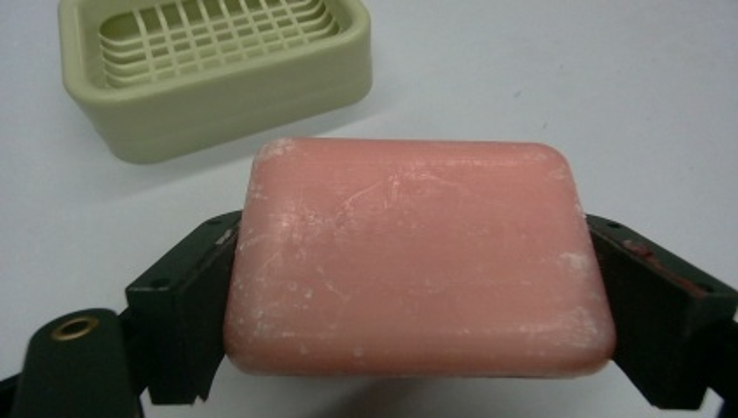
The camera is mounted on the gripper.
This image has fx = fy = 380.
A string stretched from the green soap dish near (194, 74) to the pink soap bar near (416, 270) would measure 11.8cm.
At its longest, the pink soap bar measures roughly 7.2cm.
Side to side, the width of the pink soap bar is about 4.9cm.
